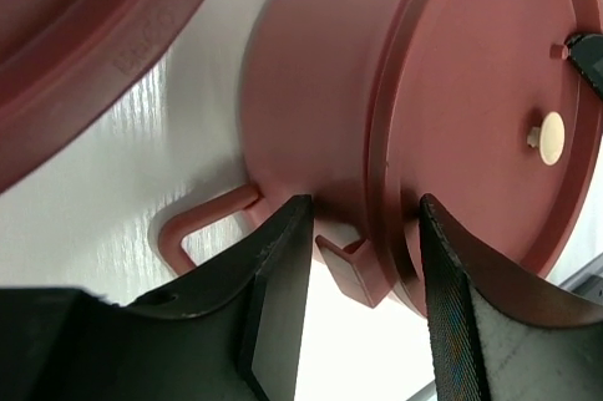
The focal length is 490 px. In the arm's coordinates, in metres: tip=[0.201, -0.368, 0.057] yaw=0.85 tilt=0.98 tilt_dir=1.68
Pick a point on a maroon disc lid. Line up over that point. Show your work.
Maroon disc lid: at (477, 105)
Going straight down, the gripper lands at: (360, 206)
Gap right in the image ~ 0.048 m
Gap up in the image ~ 0.027 m
Image right, in the arm's axes = (cos(yaw), sin(yaw)) = (cos(0.85), sin(0.85)) = (0.660, 0.751)
Image up, in the arm's axes = (-sin(yaw), cos(yaw)) = (-0.751, 0.660)
Move = gap right * image right + gap up * image up = 0.048 * (0.660, 0.751) + 0.027 * (-0.751, 0.660) = (0.011, 0.054) m
New position = tip + move = (0.201, -0.368) + (0.011, 0.054) = (0.212, -0.314) m
Distance to move = sqrt(0.011**2 + 0.054**2) = 0.055 m
Lined up already (within 0.02 m)? 0.055 >= 0.02, so no
